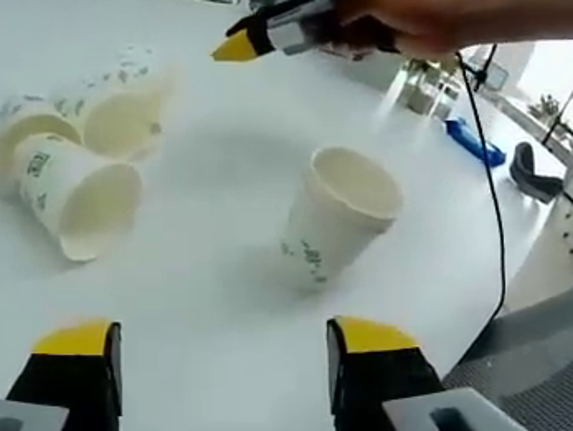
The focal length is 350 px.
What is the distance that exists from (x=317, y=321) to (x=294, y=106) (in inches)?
14.96

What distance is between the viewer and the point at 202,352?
0.699 feet

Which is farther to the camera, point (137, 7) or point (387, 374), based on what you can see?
point (137, 7)

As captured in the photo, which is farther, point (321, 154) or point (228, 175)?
point (228, 175)

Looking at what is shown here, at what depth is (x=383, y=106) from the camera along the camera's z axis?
2.386 feet

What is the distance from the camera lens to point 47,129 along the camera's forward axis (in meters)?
0.204

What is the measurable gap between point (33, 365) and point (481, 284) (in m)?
0.442

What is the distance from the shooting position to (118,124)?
0.872 feet

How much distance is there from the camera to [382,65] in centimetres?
84.0

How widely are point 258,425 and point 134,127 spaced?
262mm

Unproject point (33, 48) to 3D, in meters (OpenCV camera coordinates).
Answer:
(-0.393, -0.254, 0.393)

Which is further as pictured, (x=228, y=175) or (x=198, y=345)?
(x=228, y=175)

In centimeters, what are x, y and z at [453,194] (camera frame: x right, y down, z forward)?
(27.8, -2.6, 53.0)

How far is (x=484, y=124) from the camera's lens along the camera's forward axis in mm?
1067

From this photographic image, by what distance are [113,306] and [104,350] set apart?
0.144 meters

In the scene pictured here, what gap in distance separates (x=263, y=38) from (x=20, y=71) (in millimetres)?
341

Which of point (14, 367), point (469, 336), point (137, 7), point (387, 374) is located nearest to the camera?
point (387, 374)

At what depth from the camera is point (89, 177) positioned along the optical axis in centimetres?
18.4

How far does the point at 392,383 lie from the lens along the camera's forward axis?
0.077 meters

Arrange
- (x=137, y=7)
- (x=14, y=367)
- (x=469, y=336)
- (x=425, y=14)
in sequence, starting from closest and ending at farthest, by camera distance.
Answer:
(x=14, y=367) < (x=425, y=14) < (x=469, y=336) < (x=137, y=7)

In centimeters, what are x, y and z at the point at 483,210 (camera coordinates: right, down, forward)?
(34.0, 0.4, 53.2)

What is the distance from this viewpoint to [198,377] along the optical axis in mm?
200

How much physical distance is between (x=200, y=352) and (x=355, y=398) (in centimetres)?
16.2
